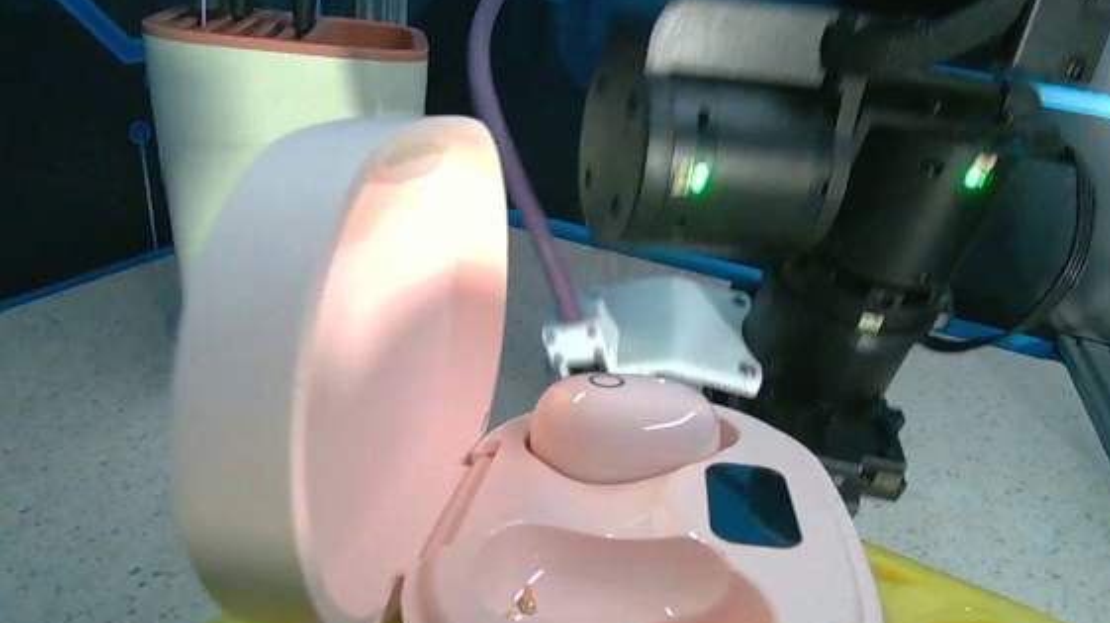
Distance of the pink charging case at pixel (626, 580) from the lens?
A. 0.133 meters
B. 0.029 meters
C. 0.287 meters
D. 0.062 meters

D. 0.062 meters

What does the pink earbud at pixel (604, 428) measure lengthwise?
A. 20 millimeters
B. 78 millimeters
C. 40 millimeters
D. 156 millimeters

A. 20 millimeters

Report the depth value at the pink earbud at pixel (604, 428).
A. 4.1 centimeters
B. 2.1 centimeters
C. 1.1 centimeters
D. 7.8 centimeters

D. 7.8 centimeters

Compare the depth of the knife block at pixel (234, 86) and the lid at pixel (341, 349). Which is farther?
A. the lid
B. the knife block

B. the knife block

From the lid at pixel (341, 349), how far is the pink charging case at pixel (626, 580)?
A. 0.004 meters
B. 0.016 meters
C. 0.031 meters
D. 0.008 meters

C. 0.031 meters

